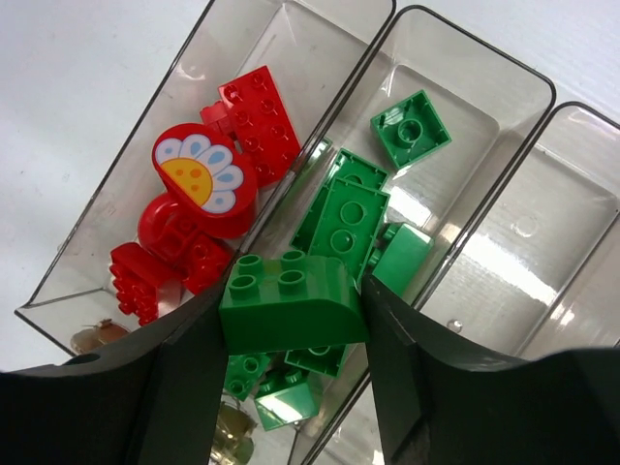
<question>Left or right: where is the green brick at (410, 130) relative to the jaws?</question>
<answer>Right.</answer>
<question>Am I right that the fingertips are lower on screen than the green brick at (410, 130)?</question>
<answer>Yes.</answer>
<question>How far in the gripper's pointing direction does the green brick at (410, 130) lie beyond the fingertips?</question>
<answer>9.3 centimeters.</answer>
